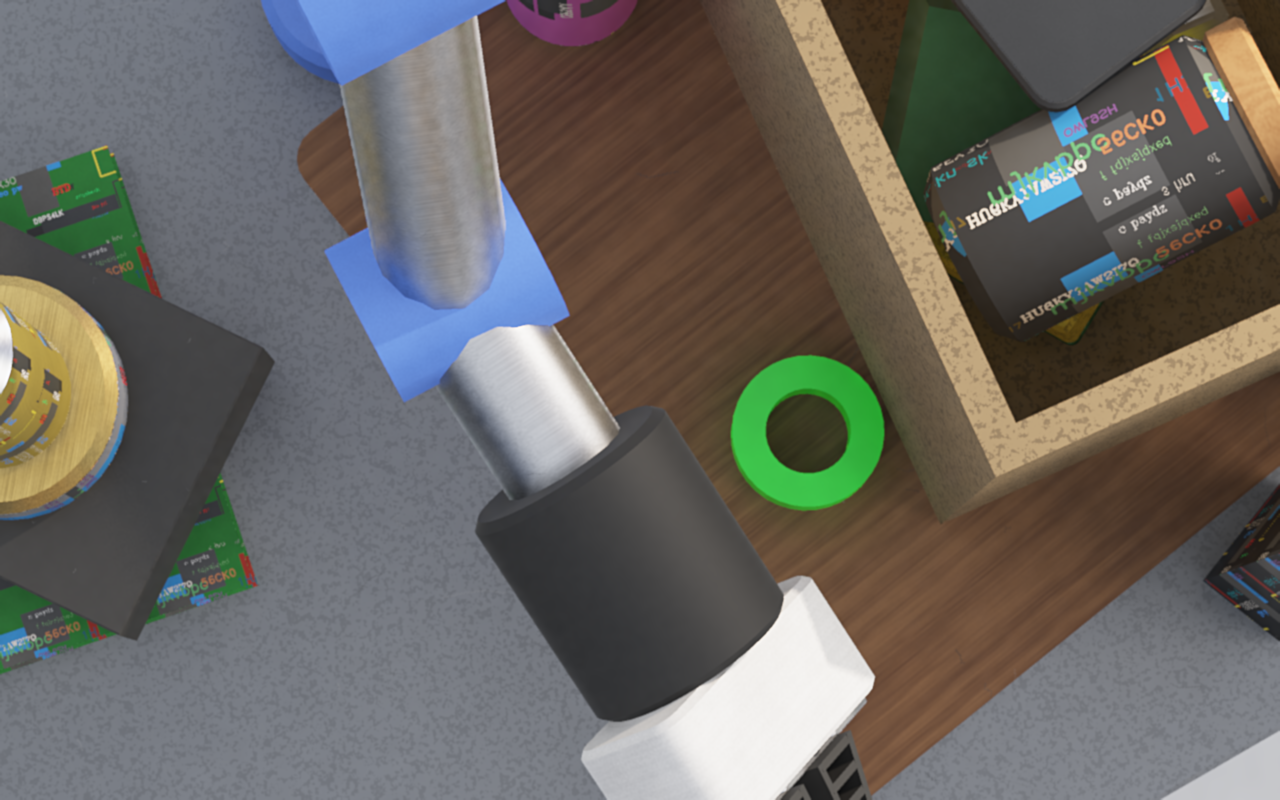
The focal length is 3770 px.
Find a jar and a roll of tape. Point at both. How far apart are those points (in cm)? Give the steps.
Jar: at (1113, 182), depth: about 125.5 cm
Roll of tape: at (826, 386), depth: about 141.0 cm
Offset across the image: about 11.1 cm
Depth offset = 141.0 - 125.5 = 15.5 cm
Total distance = sqrt(offset across the image^2 + depth offset^2) = sqrt(11.1^2 + 15.5^2) = 19.1 cm
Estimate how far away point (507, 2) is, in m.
1.438
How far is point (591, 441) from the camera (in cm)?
120.1
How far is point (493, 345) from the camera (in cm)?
119.0
